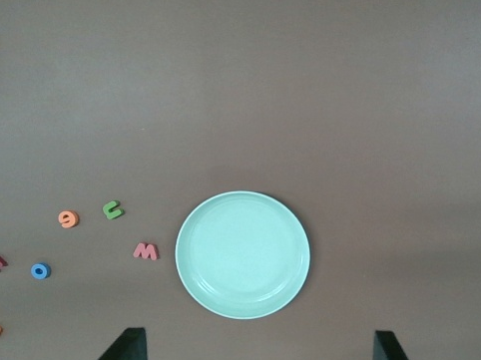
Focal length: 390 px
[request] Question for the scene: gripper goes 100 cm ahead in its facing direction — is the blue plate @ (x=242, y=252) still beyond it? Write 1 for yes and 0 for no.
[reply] 0
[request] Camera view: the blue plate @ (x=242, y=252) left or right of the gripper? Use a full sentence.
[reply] The side of the gripper that the blue plate @ (x=242, y=252) is on is the left.
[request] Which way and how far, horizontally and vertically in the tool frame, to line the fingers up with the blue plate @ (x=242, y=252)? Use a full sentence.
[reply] In the gripper frame, pointing the fingers straight at the blue plate @ (x=242, y=252) calls for a shift of 5.5 cm to the left and 7.1 cm down.
